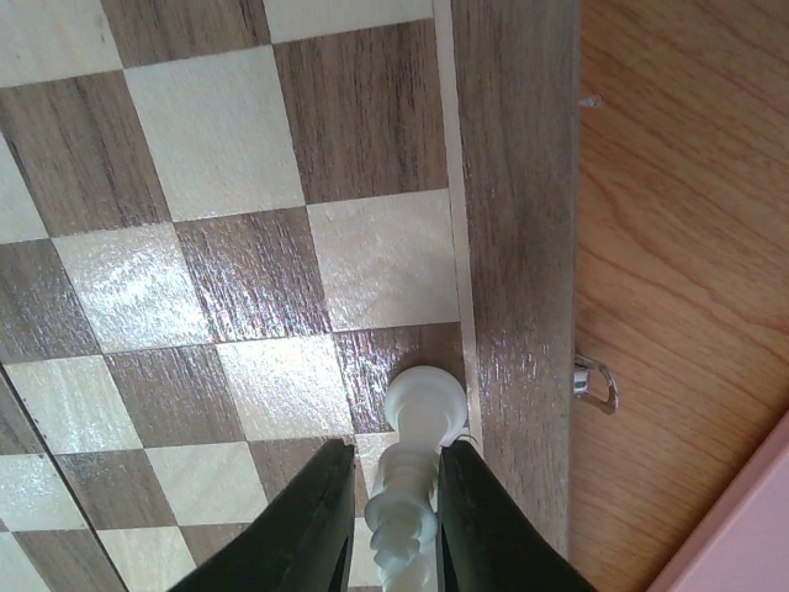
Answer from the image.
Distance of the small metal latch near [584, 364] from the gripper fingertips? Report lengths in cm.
~6.0 cm
